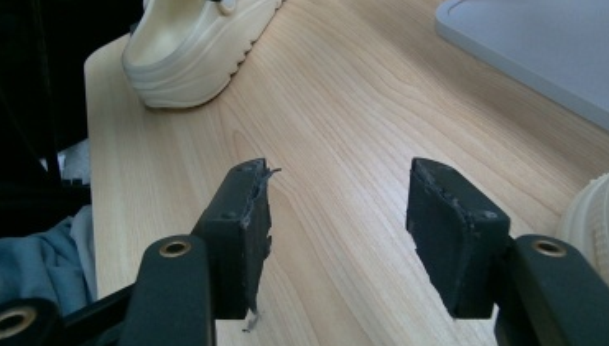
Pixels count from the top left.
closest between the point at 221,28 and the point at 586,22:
The point at 586,22.
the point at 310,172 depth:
9.4 inches.
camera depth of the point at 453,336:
6.4 inches.
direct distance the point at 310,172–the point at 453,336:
4.9 inches.
